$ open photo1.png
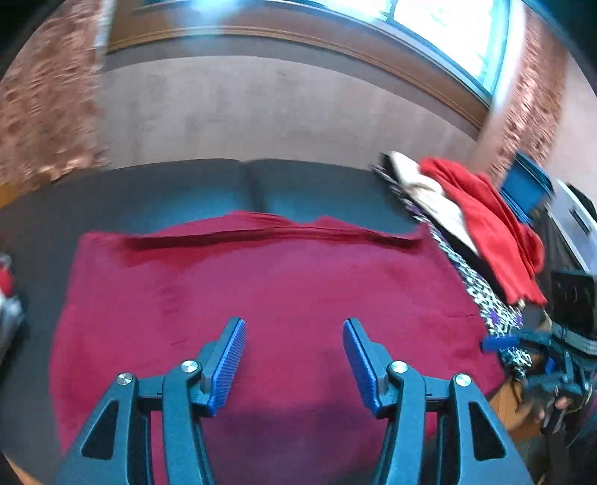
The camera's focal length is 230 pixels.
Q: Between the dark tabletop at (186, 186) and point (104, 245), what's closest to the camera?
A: point (104, 245)
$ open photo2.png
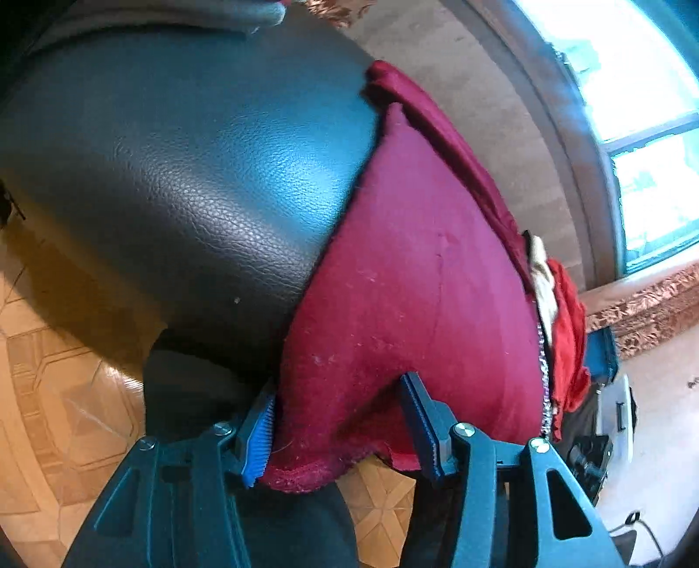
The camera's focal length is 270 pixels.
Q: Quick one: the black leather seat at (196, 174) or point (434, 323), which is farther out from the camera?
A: point (434, 323)
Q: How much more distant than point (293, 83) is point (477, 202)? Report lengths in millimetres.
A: 149
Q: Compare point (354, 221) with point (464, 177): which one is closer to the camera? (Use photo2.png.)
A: point (354, 221)
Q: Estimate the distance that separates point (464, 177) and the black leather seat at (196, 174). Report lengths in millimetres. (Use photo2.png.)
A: 297
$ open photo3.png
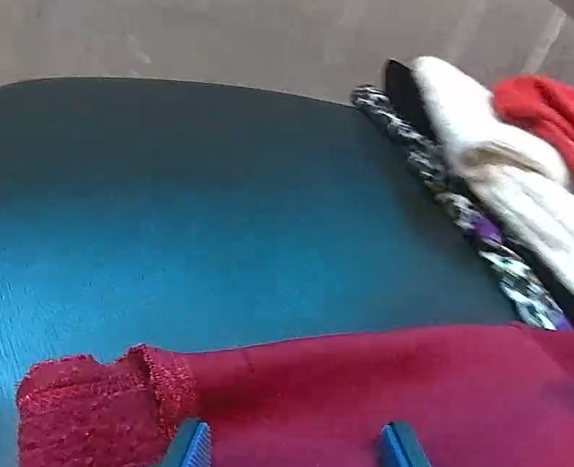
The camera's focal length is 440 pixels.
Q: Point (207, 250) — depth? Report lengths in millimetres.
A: 217
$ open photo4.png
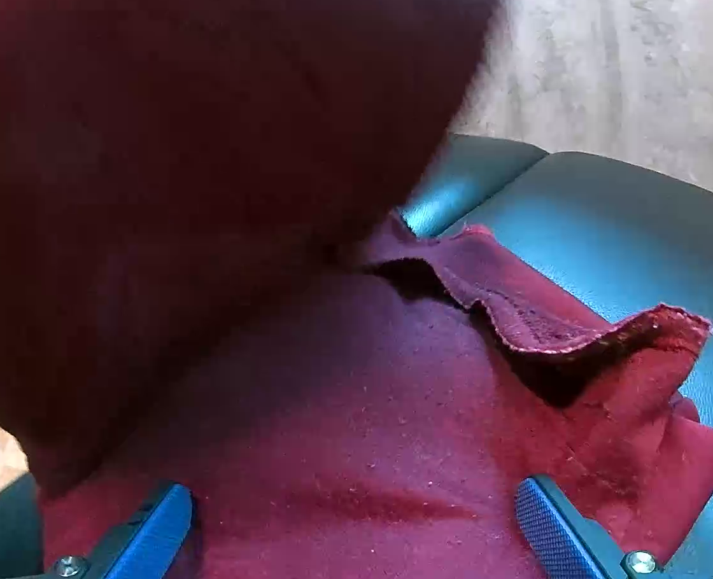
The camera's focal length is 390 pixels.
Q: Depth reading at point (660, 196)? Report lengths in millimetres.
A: 275
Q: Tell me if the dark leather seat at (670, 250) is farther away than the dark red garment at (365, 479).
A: yes
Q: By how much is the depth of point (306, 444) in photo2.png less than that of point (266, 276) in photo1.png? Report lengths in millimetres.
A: 100
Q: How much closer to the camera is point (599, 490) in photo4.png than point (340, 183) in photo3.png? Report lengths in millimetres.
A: 217
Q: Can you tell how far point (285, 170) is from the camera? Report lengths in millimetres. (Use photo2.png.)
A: 113
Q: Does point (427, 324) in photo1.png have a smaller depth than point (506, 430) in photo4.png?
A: no
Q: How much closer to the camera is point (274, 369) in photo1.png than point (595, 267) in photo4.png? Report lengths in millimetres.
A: 65
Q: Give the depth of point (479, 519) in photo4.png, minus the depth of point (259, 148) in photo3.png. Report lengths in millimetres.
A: -217
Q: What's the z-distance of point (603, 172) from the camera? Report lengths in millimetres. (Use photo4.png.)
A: 325
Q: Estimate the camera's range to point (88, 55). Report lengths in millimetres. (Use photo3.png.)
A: 441
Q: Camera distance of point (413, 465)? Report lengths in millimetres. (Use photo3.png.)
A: 97
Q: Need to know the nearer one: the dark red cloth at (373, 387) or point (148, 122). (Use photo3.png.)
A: dark red cloth at (373, 387)
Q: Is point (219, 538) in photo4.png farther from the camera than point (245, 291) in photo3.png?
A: no
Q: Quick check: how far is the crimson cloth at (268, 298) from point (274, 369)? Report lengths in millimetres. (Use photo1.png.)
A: 58
